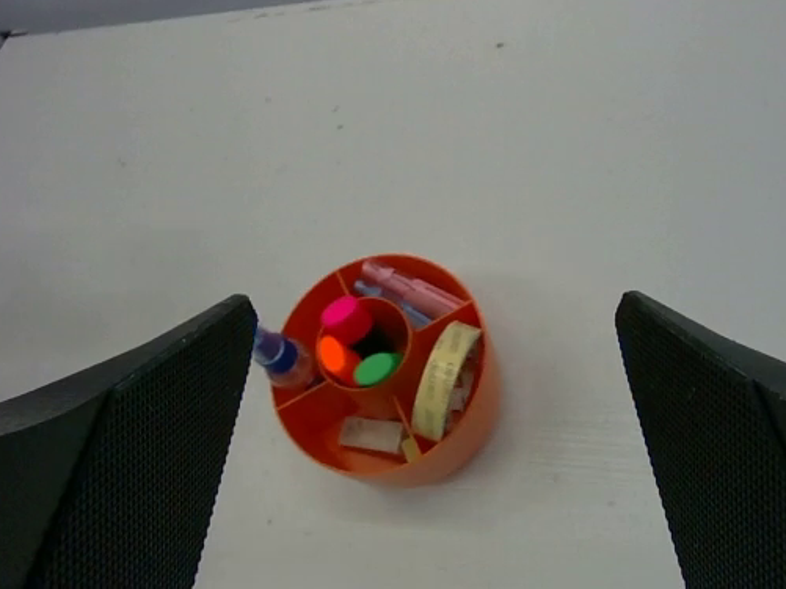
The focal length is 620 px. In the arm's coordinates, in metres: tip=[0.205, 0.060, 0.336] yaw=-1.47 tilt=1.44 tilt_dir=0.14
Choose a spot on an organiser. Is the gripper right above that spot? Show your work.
Organiser: at (466, 434)
Where the gripper would land: (553, 495)
Offset right in the image ≈ -0.044 m
Offset up in the image ≈ 0.028 m
Image right, in the arm's axes = (cos(yaw), sin(yaw)) = (cos(-1.47), sin(-1.47)) = (0.101, -0.995)
Image up, in the arm's axes = (-sin(yaw), cos(yaw)) = (0.995, 0.101)
Move = offset right · image right + offset up · image up = -0.044 · (0.101, -0.995) + 0.028 · (0.995, 0.101) = (0.023, 0.047) m
New position = tip + move = (0.205, 0.060) + (0.023, 0.047) = (0.228, 0.107) m
Distance to move = √(0.023² + 0.047²) = 0.052 m
Lined up (within 0.02 m)? 0.052 ≥ 0.02, so no
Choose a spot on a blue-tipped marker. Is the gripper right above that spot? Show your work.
Blue-tipped marker: at (280, 352)
Where the gripper would land: (553, 495)
Offset right in the image ≈ -0.146 m
Offset up in the image ≈ 0.066 m
Image right, in the arm's axes = (cos(yaw), sin(yaw)) = (cos(-1.47), sin(-1.47)) = (0.101, -0.995)
Image up, in the arm's axes = (-sin(yaw), cos(yaw)) = (0.995, 0.101)
Move = offset right · image right + offset up · image up = -0.146 · (0.101, -0.995) + 0.066 · (0.995, 0.101) = (0.051, 0.152) m
New position = tip + move = (0.205, 0.060) + (0.051, 0.152) = (0.256, 0.212) m
Distance to move = √(0.051² + 0.152²) = 0.160 m
Lined up (within 0.02 m)? 0.160 ≥ 0.02, so no
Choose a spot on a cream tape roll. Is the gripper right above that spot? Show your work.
Cream tape roll: at (446, 379)
Where the gripper would land: (553, 495)
Offset right in the image ≈ -0.044 m
Offset up in the image ≈ 0.044 m
Image right, in the arm's axes = (cos(yaw), sin(yaw)) = (cos(-1.47), sin(-1.47)) = (0.101, -0.995)
Image up, in the arm's axes = (-sin(yaw), cos(yaw)) = (0.995, 0.101)
Move = offset right · image right + offset up · image up = -0.044 · (0.101, -0.995) + 0.044 · (0.995, 0.101) = (0.039, 0.048) m
New position = tip + move = (0.205, 0.060) + (0.039, 0.048) = (0.244, 0.108) m
Distance to move = √(0.039² + 0.048²) = 0.062 m
Lined up (within 0.02 m)? 0.062 ≥ 0.02, so no
